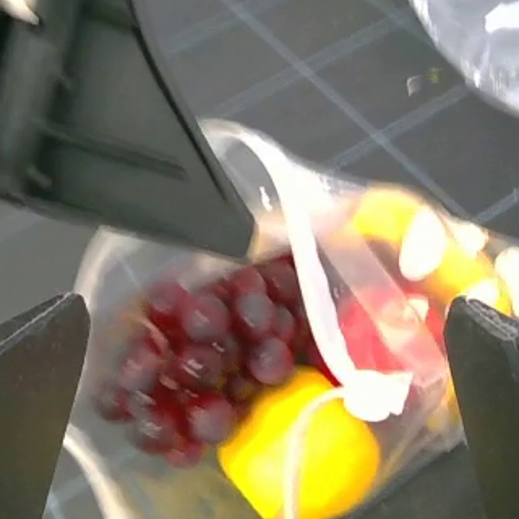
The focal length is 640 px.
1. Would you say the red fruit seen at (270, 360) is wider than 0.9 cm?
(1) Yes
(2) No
1
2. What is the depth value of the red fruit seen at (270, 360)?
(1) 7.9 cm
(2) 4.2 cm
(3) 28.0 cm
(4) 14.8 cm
3
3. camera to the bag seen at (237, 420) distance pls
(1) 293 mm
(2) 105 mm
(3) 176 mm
1
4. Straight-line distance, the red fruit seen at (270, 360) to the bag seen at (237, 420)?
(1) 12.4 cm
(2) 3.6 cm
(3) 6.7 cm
2
